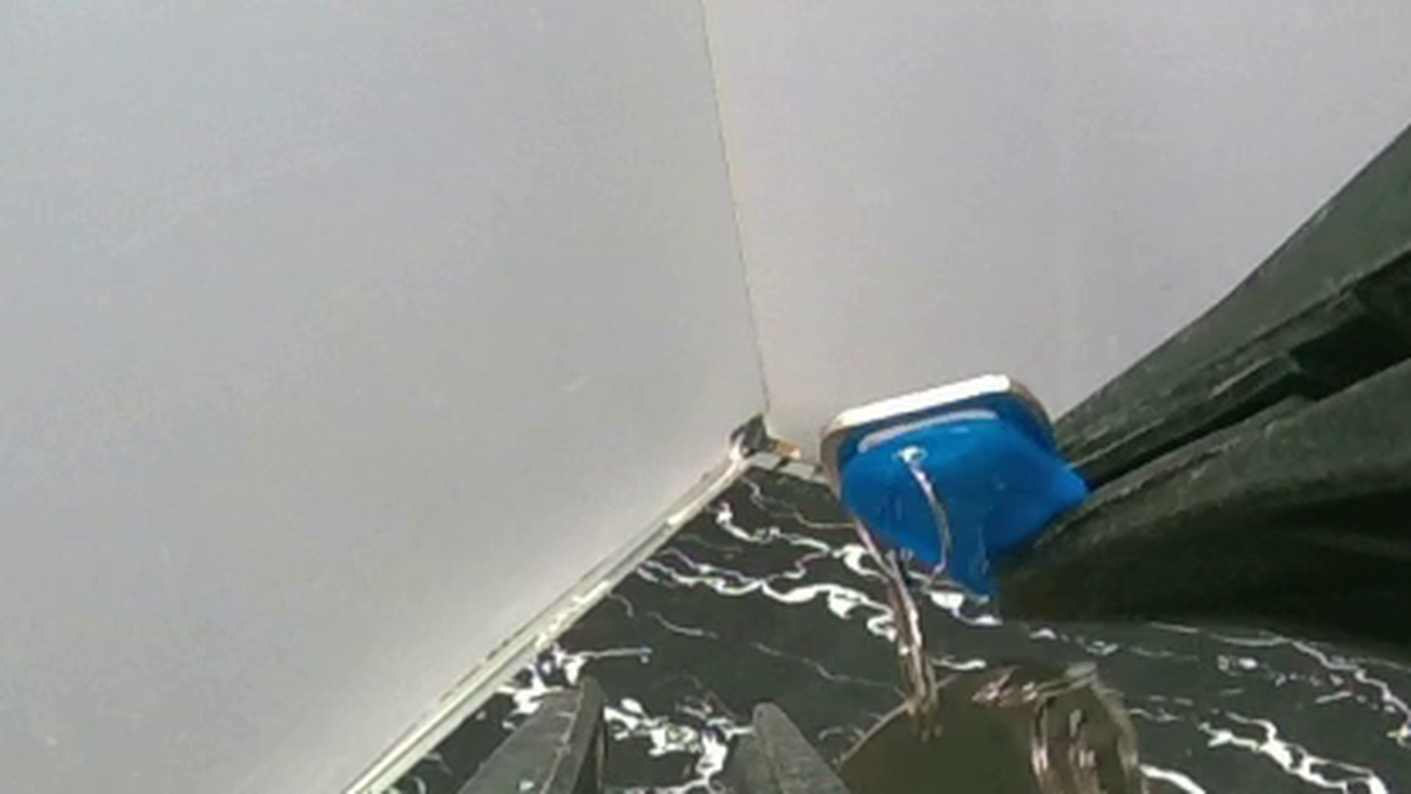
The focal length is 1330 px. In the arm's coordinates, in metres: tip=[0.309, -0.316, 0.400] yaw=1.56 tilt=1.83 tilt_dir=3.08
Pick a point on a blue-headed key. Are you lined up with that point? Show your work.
Blue-headed key: pixel (956, 474)
Going straight down, the gripper lands: below the image
Gap right in the image: about 0.036 m
Gap up in the image: about 0.010 m
Image right, in the arm's axes = (cos(yaw), sin(yaw)) = (cos(1.56), sin(1.56)) = (0.011, 1.000)
Image up, in the arm's axes = (-sin(yaw), cos(yaw)) = (-1.000, 0.011)
Move = gap right * image right + gap up * image up = 0.036 * (0.011, 1.000) + 0.010 * (-1.000, 0.011) = (-0.010, 0.036) m
Goal = tip + move = (0.309, -0.316) + (-0.010, 0.036) = (0.299, -0.280) m
Length of the move = sqrt((-0.010)^2 + 0.036^2) = 0.037 m
Lined up (within 0.02 m)? 0.037 >= 0.02, so no
